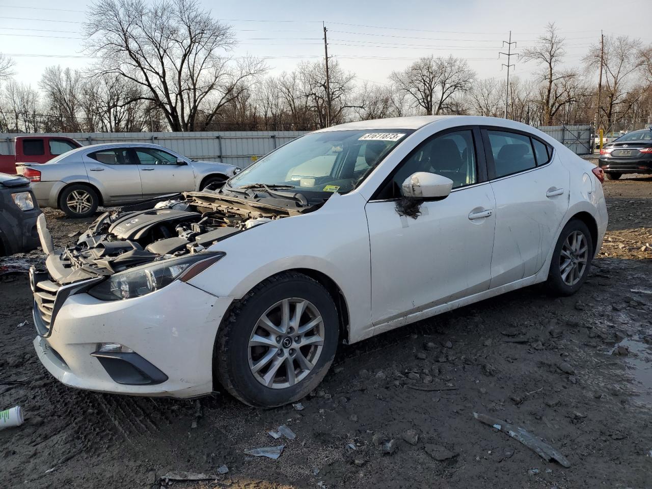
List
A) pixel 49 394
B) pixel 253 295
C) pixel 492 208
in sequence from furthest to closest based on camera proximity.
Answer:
1. pixel 492 208
2. pixel 49 394
3. pixel 253 295

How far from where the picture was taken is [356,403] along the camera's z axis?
2.88 m

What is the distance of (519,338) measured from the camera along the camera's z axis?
3.77 metres

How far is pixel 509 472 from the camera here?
2285 mm

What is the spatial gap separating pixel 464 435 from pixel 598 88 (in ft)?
191

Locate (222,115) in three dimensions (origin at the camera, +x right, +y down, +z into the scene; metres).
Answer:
(-10.13, -12.63, 48.09)

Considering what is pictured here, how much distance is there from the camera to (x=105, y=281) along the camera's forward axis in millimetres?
2600

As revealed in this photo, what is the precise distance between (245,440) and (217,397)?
0.47m

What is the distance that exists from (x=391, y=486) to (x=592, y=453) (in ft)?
3.43

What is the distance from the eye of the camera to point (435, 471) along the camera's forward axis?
2.32m

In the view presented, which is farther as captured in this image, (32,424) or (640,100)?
(640,100)

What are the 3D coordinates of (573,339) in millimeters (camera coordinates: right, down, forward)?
(1898, 728, 3752)

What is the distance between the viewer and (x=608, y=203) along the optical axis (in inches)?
401

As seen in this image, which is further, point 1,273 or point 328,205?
point 1,273

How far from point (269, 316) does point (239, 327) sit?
241 mm

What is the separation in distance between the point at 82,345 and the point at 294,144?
2.52 metres

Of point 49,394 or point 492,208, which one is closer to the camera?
point 49,394

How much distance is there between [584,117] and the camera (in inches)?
2376

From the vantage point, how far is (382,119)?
164 inches

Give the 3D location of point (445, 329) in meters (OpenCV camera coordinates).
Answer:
(0.96, 0.68, 3.93)

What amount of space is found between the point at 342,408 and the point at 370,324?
547 mm

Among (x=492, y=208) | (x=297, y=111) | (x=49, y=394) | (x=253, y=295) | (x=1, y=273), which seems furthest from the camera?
(x=297, y=111)

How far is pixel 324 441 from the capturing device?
8.33 feet
